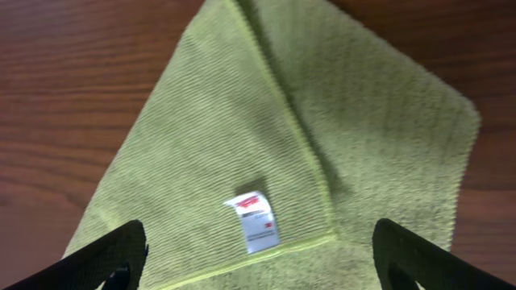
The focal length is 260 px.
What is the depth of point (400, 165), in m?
0.145
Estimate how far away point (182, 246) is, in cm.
18.3
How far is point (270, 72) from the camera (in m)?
0.158
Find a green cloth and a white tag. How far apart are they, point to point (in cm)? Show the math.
Green cloth: pixel (293, 112), depth ≈ 15.7 cm
White tag: pixel (250, 204), depth ≈ 16.7 cm
Offset in the image plane ≈ 6.3 cm
Depth offset = 16.7 - 15.7 = 1.0 cm
Total distance = √(offset in the image plane² + depth offset²) = √(6.3² + 1.0²) = 6.4 cm
